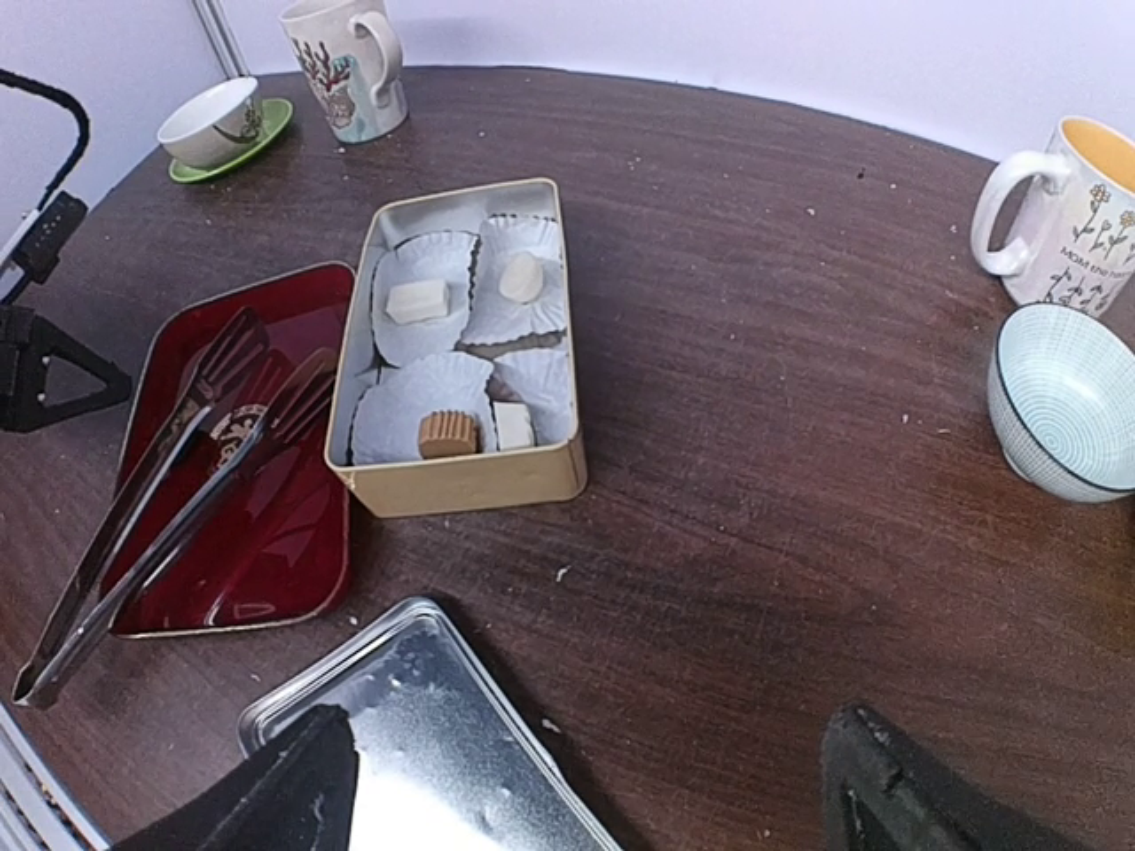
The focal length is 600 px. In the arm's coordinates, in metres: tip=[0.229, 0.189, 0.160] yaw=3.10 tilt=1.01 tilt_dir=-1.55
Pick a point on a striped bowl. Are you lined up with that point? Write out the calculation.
Striped bowl: at (1061, 373)
Where the gripper would land if lowered vertically: (622, 765)
Gap right in the picture ~ 0.260 m
Gap up in the picture ~ 0.162 m
Picture right, in the arm's axes = (cos(yaw), sin(yaw)) = (cos(3.10), sin(3.10)) = (-0.999, 0.042)
Picture up, in the arm's axes = (-sin(yaw), cos(yaw)) = (-0.042, -0.999)
Move = gap right * picture right + gap up * picture up = 0.260 * (-0.999, 0.042) + 0.162 * (-0.042, -0.999) = (-0.267, -0.151) m
Target = tip + move = (0.229, 0.189) + (-0.267, -0.151) = (-0.038, 0.038) m
Distance to move = sqrt((-0.267)**2 + (-0.151)**2) = 0.307 m
Lined up (within 0.02 m)? 0.307 >= 0.02, so no
